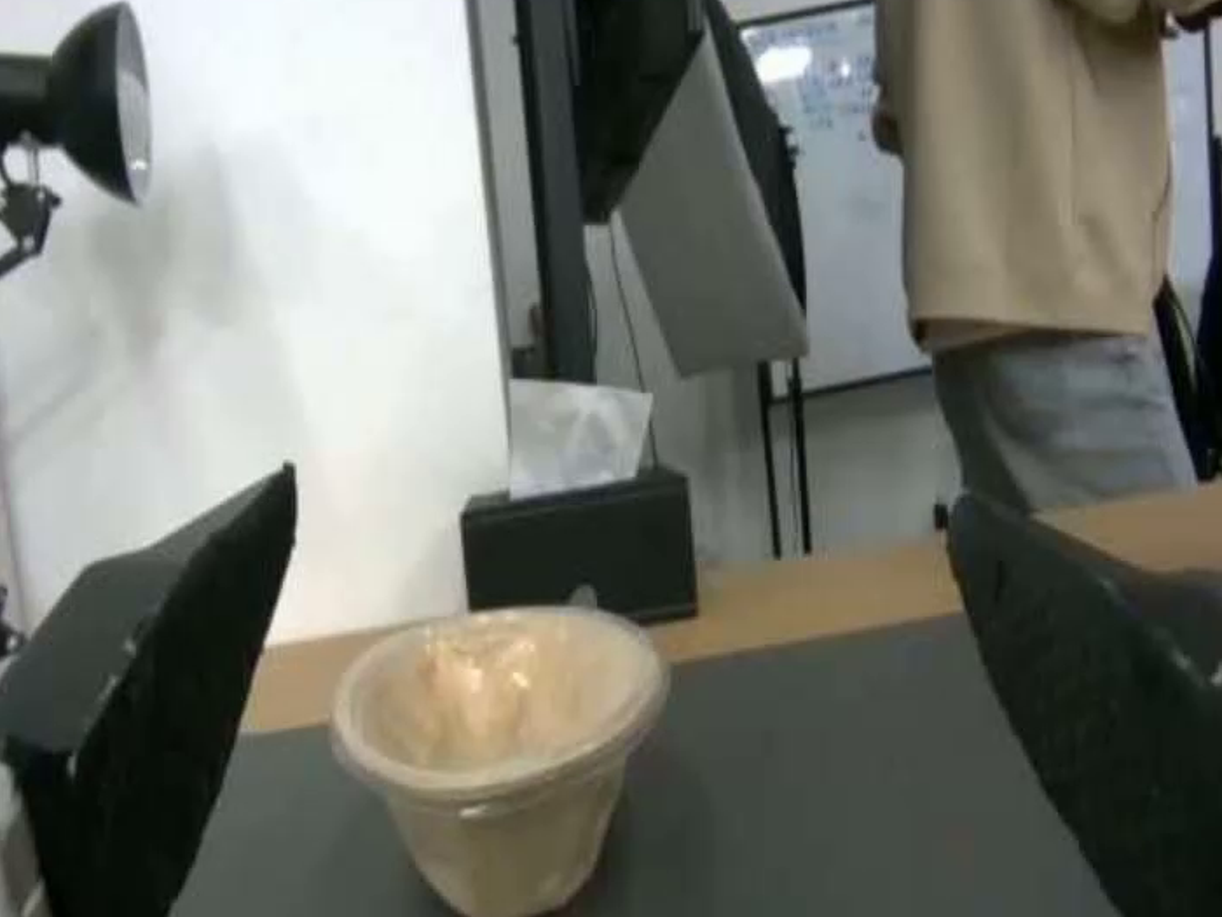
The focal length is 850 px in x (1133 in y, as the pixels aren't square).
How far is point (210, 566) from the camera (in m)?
0.103
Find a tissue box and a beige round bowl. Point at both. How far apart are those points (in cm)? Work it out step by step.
Tissue box: at (617, 542), depth ~ 73.2 cm
Beige round bowl: at (494, 725), depth ~ 46.2 cm
Difference in the image plane ~ 11.1 cm
Depth difference = 73.2 - 46.2 = 27.0 cm
Straight-line distance = sqrt(difference in the image plane**2 + depth difference**2) = sqrt(11.1**2 + 27.0**2) = 29.2 cm
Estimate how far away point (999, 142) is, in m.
1.190
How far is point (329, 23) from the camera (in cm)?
86.5
